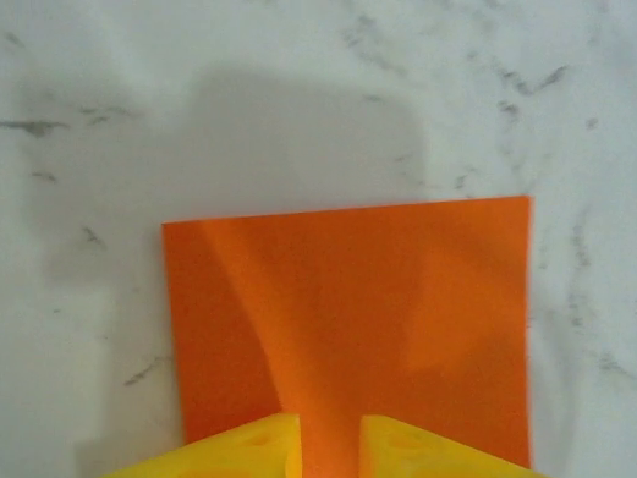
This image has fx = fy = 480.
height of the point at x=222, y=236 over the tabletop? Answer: Approx. 0.0 cm
